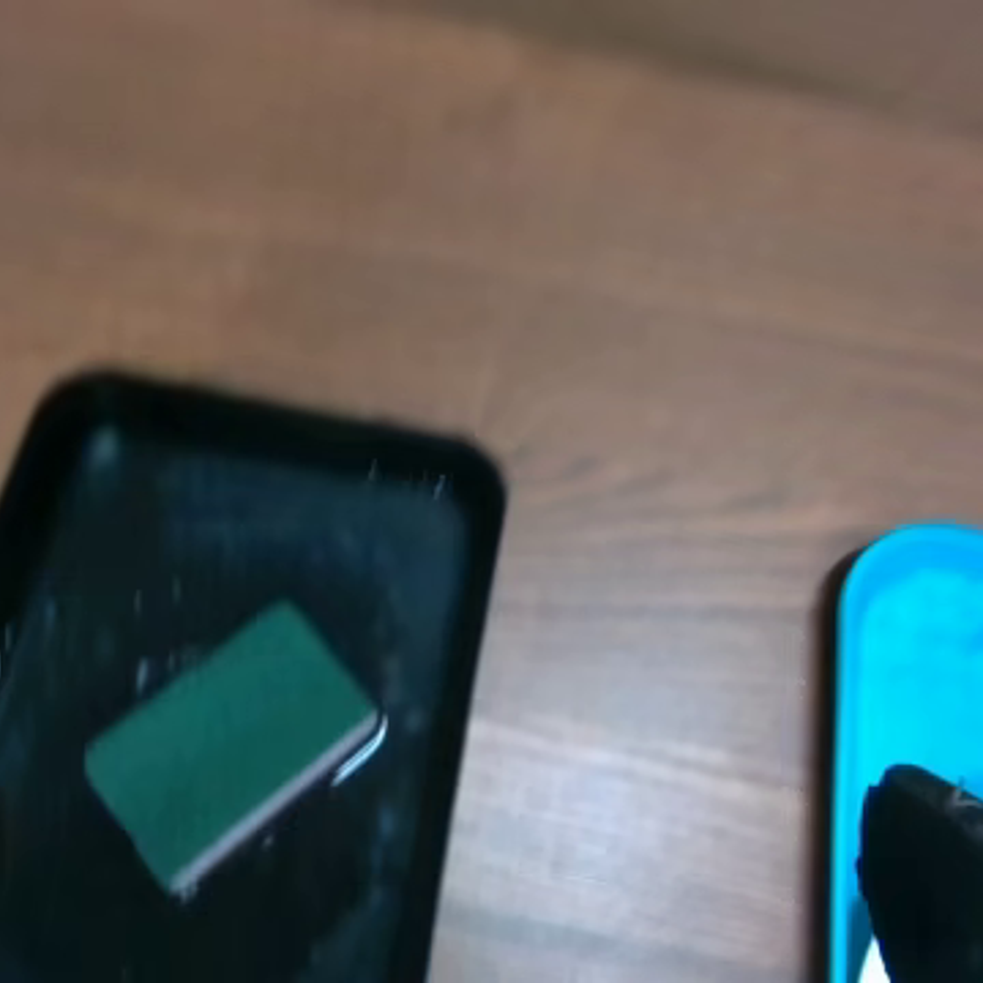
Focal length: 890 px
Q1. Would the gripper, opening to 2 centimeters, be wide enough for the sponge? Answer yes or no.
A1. no

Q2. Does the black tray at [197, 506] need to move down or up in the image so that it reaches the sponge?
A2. down

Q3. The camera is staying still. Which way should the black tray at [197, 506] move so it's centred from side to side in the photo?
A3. right

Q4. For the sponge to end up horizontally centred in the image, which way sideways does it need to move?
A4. right

